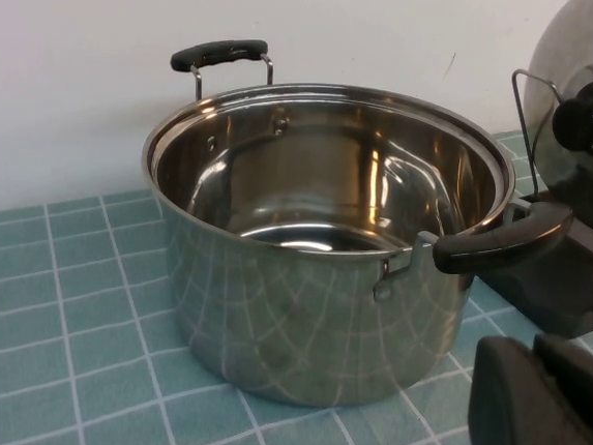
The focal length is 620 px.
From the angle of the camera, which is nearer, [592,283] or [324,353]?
[324,353]

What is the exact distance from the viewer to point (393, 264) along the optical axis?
0.337m

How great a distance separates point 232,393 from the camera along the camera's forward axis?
415 mm

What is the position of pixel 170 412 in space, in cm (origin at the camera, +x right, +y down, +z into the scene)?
(-8.1, 12.2, 39.9)

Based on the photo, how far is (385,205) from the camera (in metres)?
0.541

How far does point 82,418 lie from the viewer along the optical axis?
0.393 metres

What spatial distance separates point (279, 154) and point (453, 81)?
26.2 cm

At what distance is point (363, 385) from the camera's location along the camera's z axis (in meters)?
0.400

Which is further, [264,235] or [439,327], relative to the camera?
[264,235]

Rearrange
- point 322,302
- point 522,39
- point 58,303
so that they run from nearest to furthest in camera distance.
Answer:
point 322,302 → point 58,303 → point 522,39

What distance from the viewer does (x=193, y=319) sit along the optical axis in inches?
16.16

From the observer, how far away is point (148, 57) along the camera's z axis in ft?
1.865

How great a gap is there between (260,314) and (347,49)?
0.354 metres

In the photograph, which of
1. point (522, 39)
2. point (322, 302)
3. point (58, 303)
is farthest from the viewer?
point (522, 39)

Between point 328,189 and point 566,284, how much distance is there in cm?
21.2

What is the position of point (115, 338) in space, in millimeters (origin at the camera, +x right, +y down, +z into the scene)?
(-132, 85, 454)

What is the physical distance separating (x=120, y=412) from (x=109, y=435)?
1.8cm

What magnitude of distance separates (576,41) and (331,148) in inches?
8.06

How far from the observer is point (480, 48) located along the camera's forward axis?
2.233 feet

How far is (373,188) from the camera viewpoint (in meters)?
0.542

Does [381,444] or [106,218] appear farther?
[106,218]

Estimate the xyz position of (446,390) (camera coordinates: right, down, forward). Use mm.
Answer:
(101, 114, 428)

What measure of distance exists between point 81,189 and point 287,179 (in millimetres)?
217
